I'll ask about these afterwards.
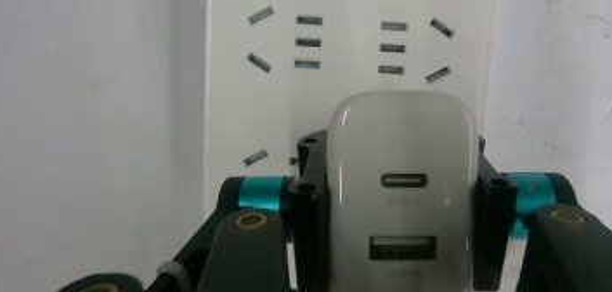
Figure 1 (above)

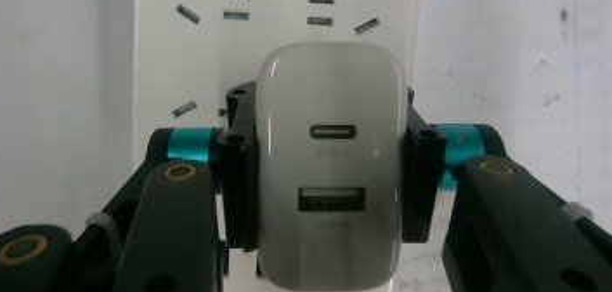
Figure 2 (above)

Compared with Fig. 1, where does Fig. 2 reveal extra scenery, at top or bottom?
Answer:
Bottom
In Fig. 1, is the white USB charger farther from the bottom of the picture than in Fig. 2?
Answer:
No
